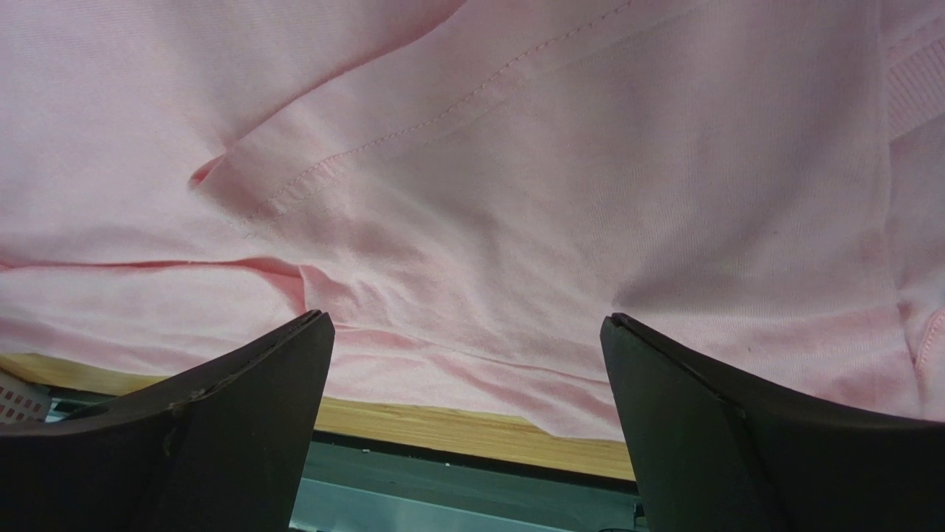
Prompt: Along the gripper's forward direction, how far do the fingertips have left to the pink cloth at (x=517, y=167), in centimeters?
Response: approx. 2.0 cm

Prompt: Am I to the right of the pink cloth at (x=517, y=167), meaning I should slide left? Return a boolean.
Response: false

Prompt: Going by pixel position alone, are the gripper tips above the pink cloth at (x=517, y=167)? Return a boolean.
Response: false

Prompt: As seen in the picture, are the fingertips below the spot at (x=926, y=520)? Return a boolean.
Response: false

